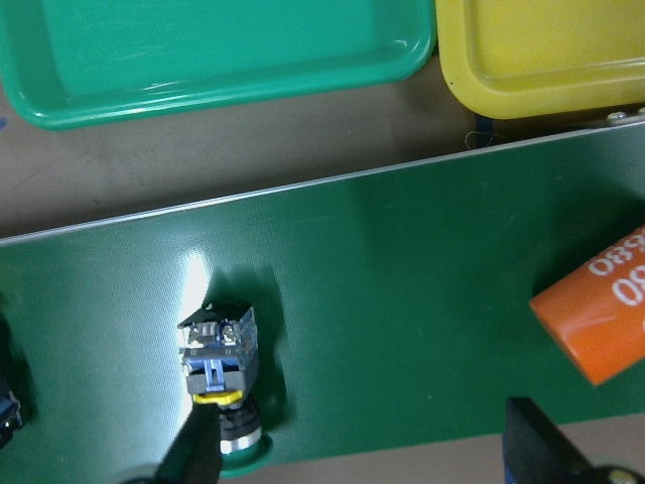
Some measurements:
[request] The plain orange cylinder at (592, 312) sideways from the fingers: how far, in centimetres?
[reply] Should be 10.2cm right.
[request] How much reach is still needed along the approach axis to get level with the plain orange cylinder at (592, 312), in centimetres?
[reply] Roughly 4.2cm.
